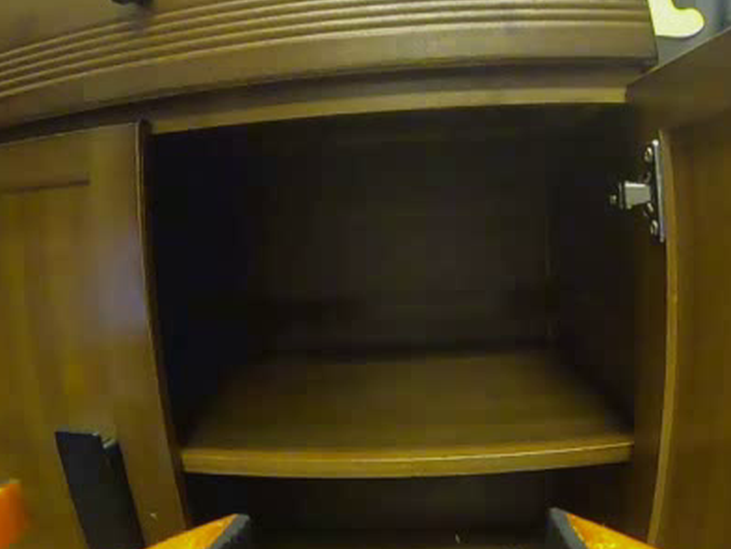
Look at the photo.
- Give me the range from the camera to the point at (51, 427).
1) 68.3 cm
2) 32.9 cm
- 2
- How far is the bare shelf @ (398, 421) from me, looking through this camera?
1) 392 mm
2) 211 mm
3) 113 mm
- 1
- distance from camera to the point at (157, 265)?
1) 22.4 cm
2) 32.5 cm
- 2
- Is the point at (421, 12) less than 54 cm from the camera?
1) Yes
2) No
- 1
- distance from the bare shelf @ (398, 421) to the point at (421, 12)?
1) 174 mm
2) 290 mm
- 2
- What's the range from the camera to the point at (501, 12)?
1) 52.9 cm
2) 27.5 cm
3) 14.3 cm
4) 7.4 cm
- 2
